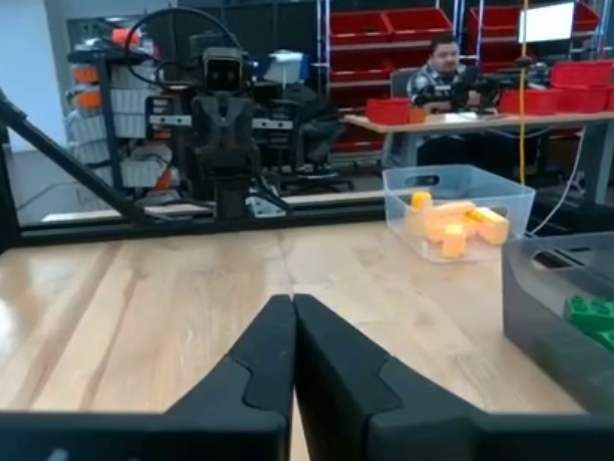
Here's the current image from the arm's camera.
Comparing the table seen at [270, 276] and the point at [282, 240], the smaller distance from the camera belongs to the table seen at [270, 276].
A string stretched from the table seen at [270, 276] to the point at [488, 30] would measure 4.3 m.
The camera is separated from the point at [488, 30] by 4.2 m.
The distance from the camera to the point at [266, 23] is 3.9 m.
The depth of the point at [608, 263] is 0.5 m.
